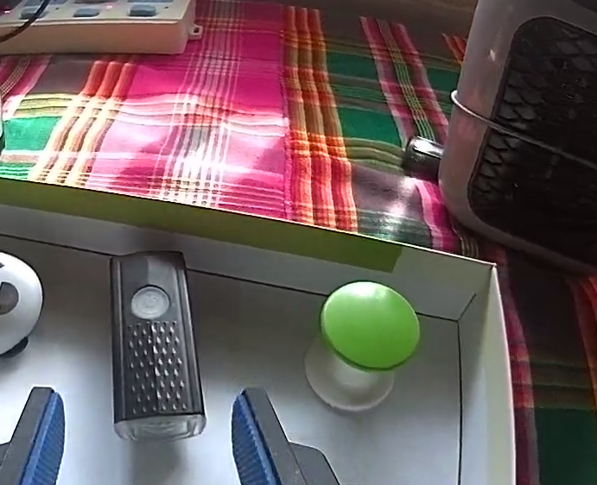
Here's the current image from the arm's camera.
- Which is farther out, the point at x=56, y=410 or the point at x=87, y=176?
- the point at x=87, y=176
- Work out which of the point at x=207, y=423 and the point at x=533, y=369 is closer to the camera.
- the point at x=207, y=423
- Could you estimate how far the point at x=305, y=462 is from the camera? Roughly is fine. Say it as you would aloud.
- four inches
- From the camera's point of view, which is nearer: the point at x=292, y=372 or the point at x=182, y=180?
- the point at x=292, y=372
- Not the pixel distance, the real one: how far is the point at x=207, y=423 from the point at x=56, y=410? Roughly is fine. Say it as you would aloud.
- three inches
